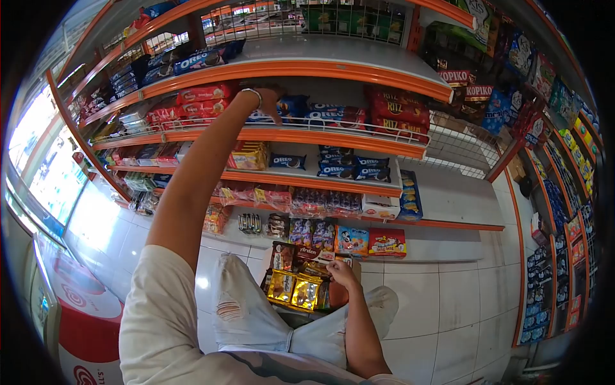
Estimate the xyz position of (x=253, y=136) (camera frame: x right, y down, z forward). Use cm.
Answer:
(-15.2, -17.2, 51.8)

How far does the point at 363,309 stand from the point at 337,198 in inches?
18.16

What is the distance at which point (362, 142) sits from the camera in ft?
1.681

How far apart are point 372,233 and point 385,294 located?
1.531 ft

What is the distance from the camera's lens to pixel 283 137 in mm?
518

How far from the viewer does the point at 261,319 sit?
0.460m

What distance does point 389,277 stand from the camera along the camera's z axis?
1013 mm

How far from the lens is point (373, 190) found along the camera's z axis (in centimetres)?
67.5

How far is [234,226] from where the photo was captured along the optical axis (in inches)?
42.50

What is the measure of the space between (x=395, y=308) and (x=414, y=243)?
0.547 metres

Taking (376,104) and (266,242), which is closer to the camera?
(376,104)

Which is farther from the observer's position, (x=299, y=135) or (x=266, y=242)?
(x=266, y=242)

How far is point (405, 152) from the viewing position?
507mm

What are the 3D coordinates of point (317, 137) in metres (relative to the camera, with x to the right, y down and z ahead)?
(0.027, -0.163, 0.515)

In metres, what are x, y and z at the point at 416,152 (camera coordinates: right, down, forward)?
(0.314, -0.132, 0.494)

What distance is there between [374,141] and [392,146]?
0.053 m

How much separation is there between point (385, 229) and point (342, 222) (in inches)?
9.61

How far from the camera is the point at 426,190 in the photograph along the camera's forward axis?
0.902m

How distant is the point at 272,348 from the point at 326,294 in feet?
1.219

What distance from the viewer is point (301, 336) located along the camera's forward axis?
429 millimetres
